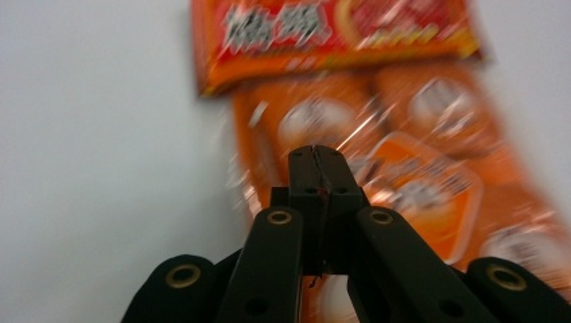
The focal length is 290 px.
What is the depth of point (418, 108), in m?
0.146
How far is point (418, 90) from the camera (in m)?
0.152
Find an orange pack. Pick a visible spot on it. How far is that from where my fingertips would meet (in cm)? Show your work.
Where the fingertips would meet: pixel (310, 181), depth ≈ 11.4 cm
Orange pack: pixel (263, 38), depth ≈ 18.3 cm
Forward = object depth - fingertip depth = 18.3 - 11.4 = 6.9 cm
Right of the fingertips ≈ -2.4 cm
Down from the fingertips ≈ -8.5 cm
Distance = √(forward² + right² + down²) = √(6.9² + (-2.4)² + (-8.5)²) = 11.2 cm
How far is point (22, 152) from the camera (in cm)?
14.9
